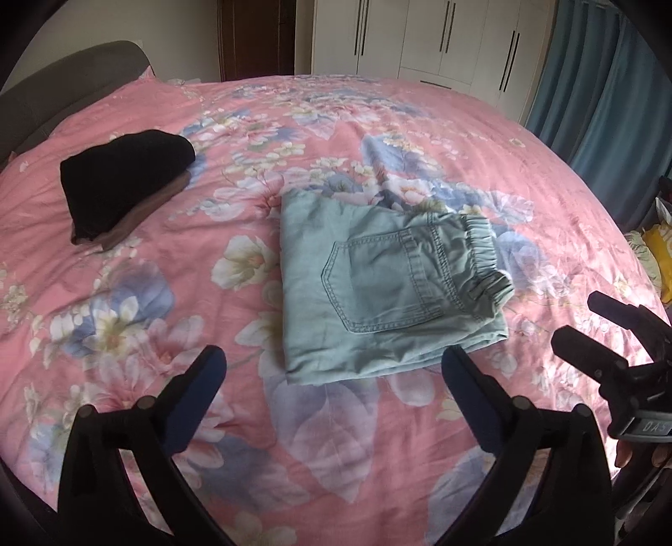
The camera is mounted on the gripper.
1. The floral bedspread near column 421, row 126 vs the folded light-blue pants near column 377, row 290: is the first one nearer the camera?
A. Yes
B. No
B. No
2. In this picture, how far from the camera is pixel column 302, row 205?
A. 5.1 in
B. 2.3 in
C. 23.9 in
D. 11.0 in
D. 11.0 in
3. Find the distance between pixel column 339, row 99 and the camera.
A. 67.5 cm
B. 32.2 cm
A. 67.5 cm
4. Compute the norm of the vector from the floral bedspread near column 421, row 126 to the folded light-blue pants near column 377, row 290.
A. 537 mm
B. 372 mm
A. 537 mm
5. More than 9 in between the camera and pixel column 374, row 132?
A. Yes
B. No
A. Yes
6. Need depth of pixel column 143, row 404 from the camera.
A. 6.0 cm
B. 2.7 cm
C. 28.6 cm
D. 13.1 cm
A. 6.0 cm
